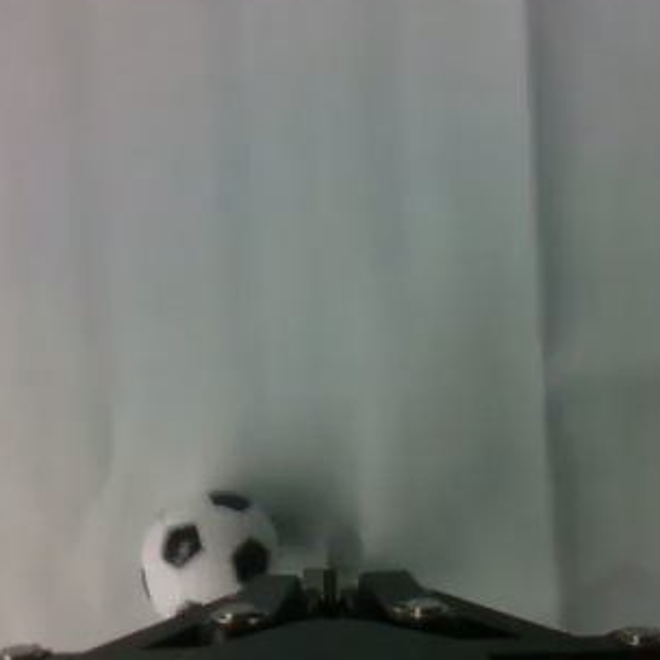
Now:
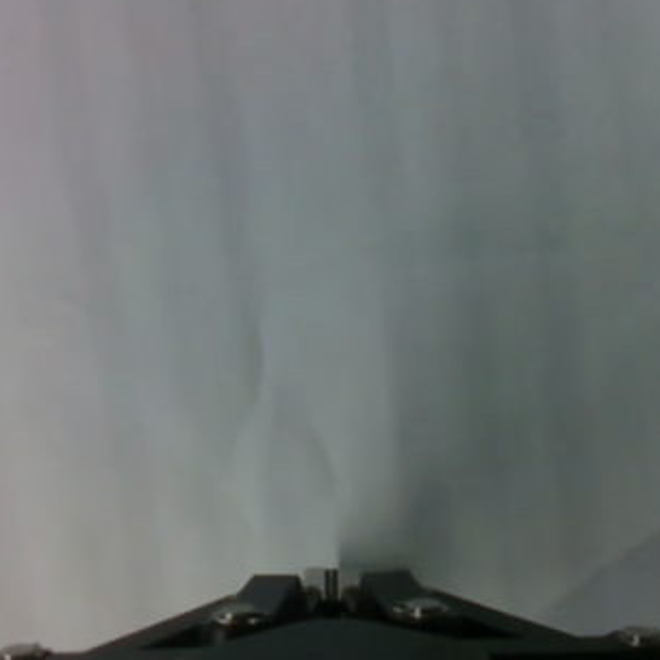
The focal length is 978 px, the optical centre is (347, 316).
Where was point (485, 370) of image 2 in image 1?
[324, 477]
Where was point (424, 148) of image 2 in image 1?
[280, 265]
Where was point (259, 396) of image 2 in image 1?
[110, 484]
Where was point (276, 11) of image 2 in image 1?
[150, 126]
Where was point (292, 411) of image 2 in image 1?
[140, 501]
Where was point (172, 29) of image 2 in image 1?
[52, 132]
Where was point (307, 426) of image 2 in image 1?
[153, 517]
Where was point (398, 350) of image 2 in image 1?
[244, 452]
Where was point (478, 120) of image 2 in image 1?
[331, 244]
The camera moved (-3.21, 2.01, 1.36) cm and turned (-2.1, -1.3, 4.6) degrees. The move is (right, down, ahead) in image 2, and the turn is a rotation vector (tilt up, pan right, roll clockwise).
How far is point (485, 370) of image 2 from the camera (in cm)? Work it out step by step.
Same point in image 1: (324, 477)
Lens distortion: small
Corrected for the turn = (324, 477) rotated by (2.1, 1.3, -4.6) degrees = (358, 441)
Shift in x = 358 - 485 = -127 px
Pixels from centre = 358 - 347 = 11 px
Depth = (focal length * move right - pixels from centre * move ahead) / shift = (978 * (-3.21) - 11 * 1.36) / (-127) = (-3139.38 - 14.96) / (-127) = -3154.34 / (-127) = 24.8 cm
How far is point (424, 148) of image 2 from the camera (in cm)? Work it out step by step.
Same point in image 1: (280, 265)
Lens distortion: small
Corrected for the turn = (280, 265) rotated by (2.1, 1.3, -4.6) degrees = (297, 234)
Shift in x = 297 - 424 = -127 px
Pixels from centre = 297 - 347 = -50 px
Depth = (focal length * move right - pixels from centre * move ahead) / shift = (978 * (-3.21) - (-50) * 1.36) / (-127) = (-3139.38 - (-68)) / (-127) = -3071.38 / (-127) = 24.2 cm
